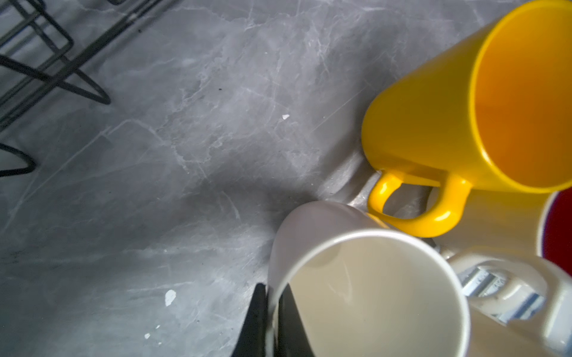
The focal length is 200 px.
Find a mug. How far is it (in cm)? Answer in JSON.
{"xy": [469, 125], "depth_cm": 8.6}
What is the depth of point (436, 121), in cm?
10.0
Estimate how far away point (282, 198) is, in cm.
17.7
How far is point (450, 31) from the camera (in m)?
0.186
